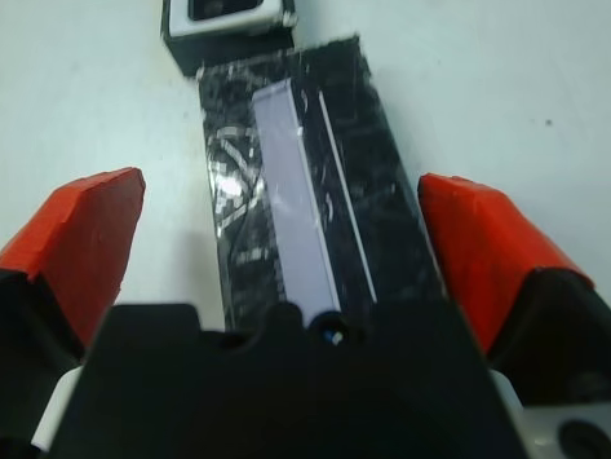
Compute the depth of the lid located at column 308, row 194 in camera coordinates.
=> roughly 103 millimeters
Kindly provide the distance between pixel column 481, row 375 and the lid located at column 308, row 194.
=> roughly 63 millimeters
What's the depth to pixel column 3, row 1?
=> roughly 185 millimeters
